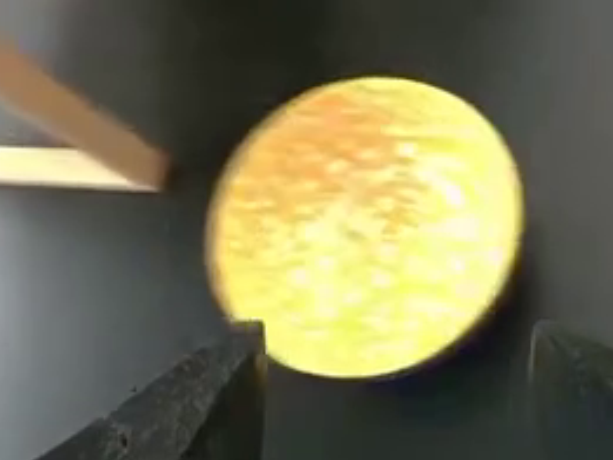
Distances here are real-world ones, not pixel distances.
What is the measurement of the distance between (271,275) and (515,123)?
129mm

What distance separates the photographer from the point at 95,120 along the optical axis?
1.158ft

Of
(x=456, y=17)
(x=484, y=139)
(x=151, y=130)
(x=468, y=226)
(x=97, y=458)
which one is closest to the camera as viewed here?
(x=97, y=458)

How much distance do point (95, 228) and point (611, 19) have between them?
278 mm

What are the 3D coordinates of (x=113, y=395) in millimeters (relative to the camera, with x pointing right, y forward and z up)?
(-95, 379, -81)

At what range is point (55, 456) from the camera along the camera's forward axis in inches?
2.69

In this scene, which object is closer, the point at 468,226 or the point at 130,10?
the point at 468,226

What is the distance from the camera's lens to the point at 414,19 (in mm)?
374

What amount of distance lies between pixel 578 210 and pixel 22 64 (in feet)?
0.777

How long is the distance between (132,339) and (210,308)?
0.148 feet

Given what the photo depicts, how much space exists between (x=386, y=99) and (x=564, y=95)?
86mm

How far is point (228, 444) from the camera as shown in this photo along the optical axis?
0.273 ft

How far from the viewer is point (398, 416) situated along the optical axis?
0.322 metres

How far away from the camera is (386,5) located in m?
0.382

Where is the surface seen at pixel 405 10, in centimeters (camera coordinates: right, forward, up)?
(4.9, 37.7, 11.0)

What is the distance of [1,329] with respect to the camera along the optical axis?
1.371 ft

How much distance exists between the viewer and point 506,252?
26.5 centimetres

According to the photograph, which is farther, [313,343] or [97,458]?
[313,343]

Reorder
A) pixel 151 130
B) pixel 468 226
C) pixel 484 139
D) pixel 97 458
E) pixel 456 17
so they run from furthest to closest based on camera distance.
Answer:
1. pixel 151 130
2. pixel 456 17
3. pixel 468 226
4. pixel 484 139
5. pixel 97 458

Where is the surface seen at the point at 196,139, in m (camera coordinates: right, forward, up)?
(-0.058, 0.404, 0.048)

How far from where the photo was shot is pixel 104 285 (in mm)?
399

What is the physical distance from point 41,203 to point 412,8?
23.0 centimetres

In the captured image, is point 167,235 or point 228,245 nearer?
point 228,245
